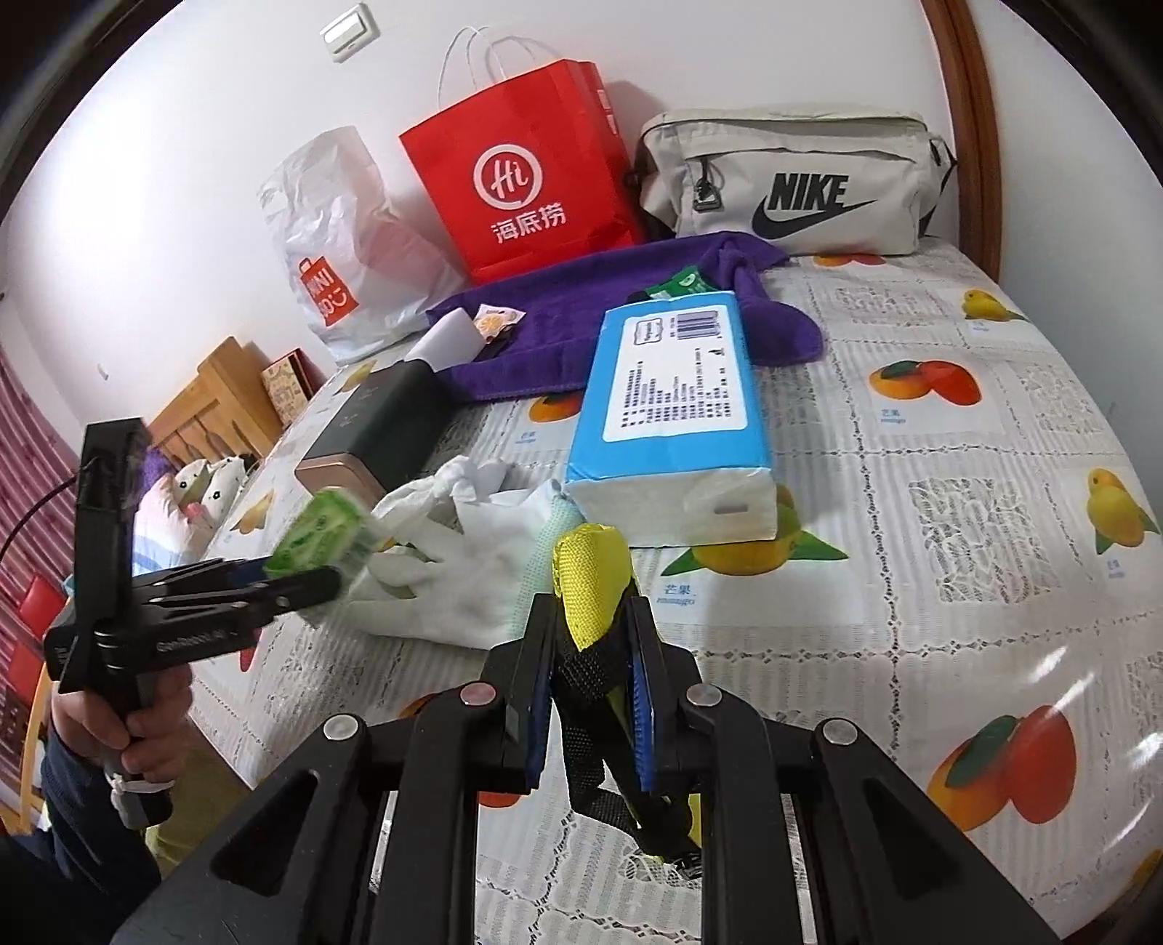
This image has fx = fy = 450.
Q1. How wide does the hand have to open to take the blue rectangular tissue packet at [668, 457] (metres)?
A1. 0.085 metres

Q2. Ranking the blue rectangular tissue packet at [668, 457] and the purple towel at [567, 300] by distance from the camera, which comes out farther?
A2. the purple towel

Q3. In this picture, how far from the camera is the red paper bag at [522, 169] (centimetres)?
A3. 40.7 centimetres

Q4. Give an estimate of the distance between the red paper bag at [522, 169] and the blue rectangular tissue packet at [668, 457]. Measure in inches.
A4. 17.1 inches

